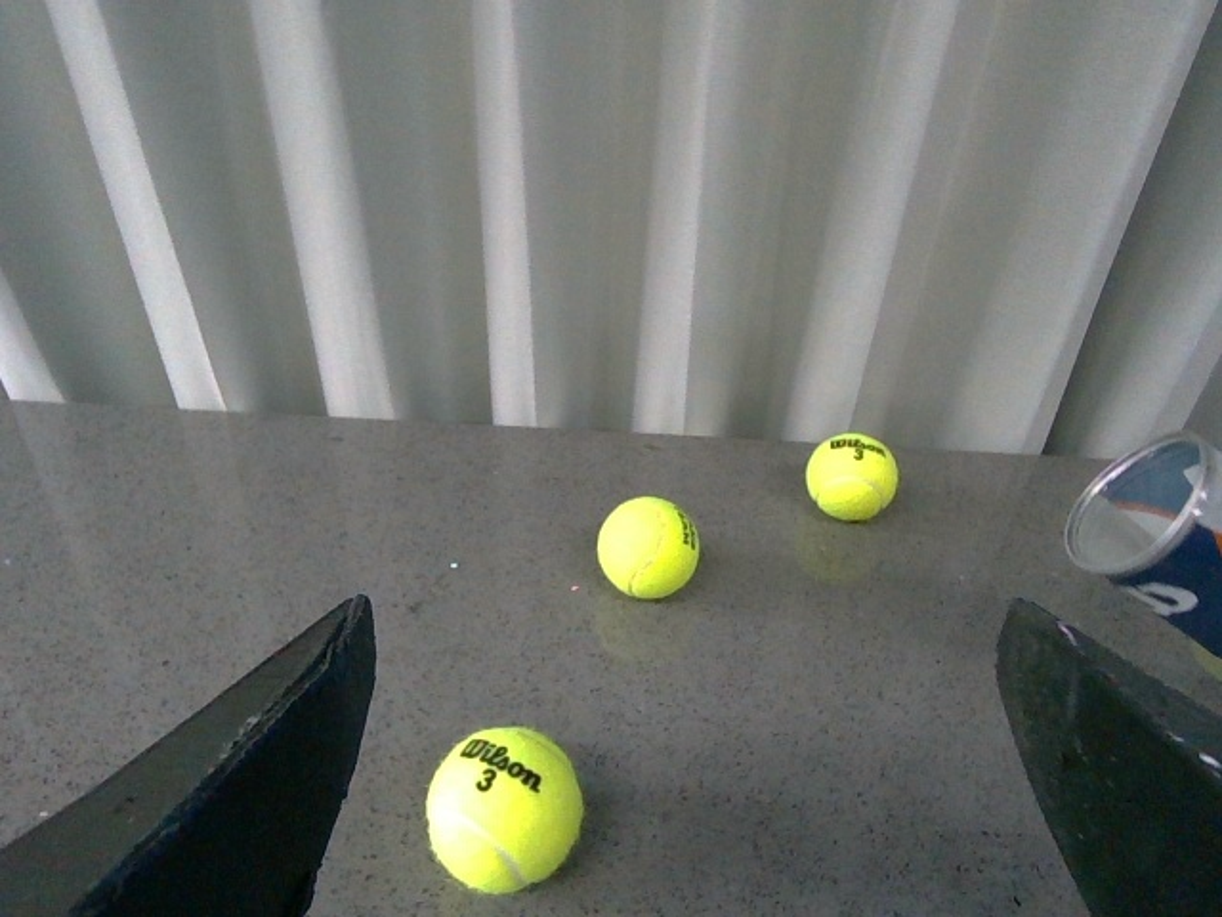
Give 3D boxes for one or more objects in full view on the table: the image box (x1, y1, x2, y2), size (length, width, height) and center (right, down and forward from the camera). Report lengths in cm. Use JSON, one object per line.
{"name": "yellow tennis ball", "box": [426, 726, 584, 894], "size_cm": [5.7, 5.7, 6.2], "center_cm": [-4.5, 16.0, 32.5]}

